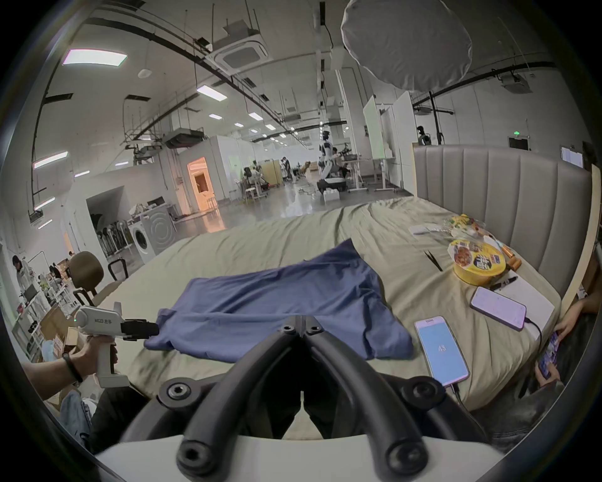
So how far away from us is the spot at (x=298, y=88) in this picture in centimeters? Answer: Approximately 619 cm.
So how far away from us is the spot at (x=244, y=207) in this picture in centimeters? Answer: Approximately 524 cm.
So how far away from us is the spot at (x=278, y=193) in this picture in centimeters? Answer: Approximately 620 cm.
So how far away from us is the spot at (x=209, y=200) in this picture in centimeters? Answer: Approximately 686 cm.
